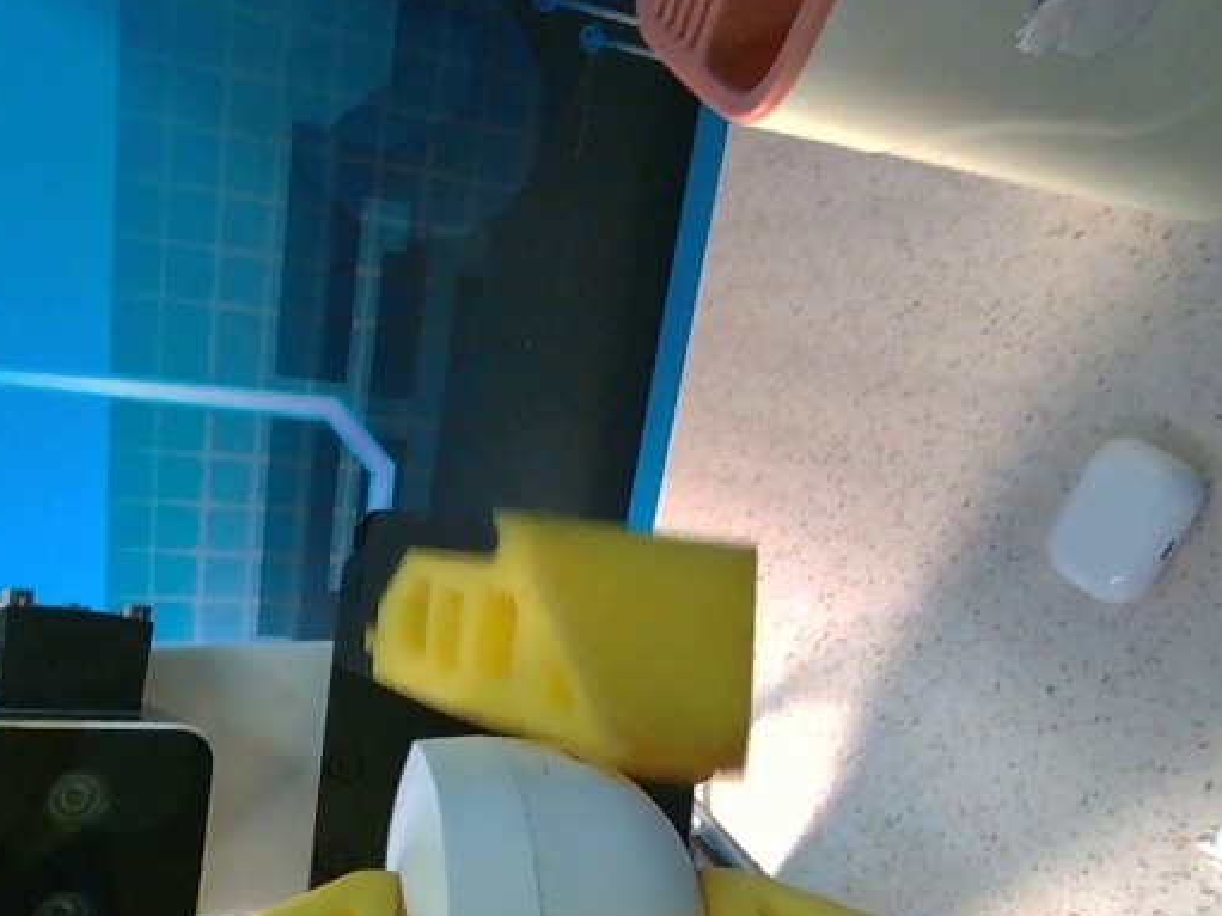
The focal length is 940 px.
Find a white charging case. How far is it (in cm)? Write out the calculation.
Location: (1132, 505)
Opposite edges: (1082, 590), (1165, 452)
Size in pixels = √((1165 - 1082)² + (590 - 452)²) = 161 px
Physical size ≈ 5.9 cm
Distance from the camera = focal length · physical size / size in pixels = 940 · 5.9 / 161 = 34.4 cm
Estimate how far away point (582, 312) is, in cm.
75.0
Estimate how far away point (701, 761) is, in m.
0.096
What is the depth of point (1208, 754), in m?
0.335
